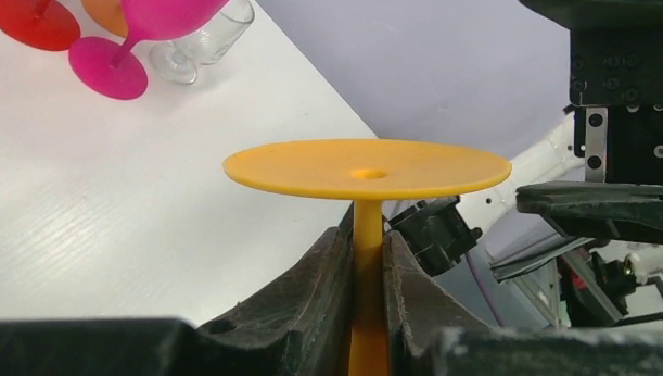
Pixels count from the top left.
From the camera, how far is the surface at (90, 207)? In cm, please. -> 41 cm.
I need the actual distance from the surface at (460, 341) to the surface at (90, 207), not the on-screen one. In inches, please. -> 17 in.
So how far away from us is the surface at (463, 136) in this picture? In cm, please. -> 79 cm.
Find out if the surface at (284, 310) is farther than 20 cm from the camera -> No.
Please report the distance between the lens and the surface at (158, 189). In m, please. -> 0.46 m.
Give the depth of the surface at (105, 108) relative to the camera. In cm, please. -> 47 cm.
